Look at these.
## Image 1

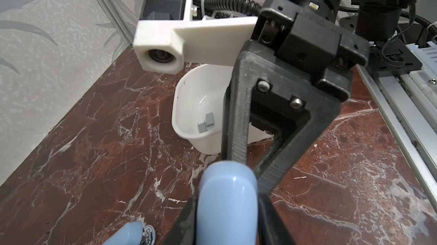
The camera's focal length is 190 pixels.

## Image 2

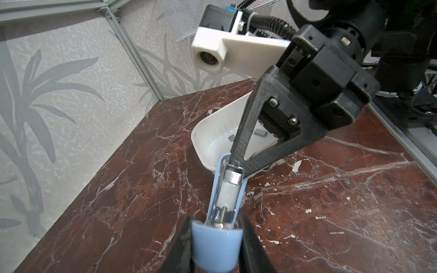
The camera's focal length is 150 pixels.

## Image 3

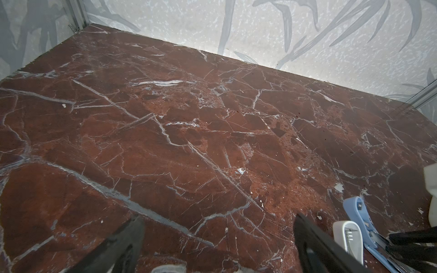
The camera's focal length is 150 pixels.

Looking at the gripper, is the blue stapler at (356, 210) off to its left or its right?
Right
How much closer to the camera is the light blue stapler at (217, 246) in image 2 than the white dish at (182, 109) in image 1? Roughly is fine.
26cm
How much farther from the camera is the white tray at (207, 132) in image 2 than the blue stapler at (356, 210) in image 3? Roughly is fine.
18cm
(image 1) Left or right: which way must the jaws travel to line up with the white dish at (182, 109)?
Left
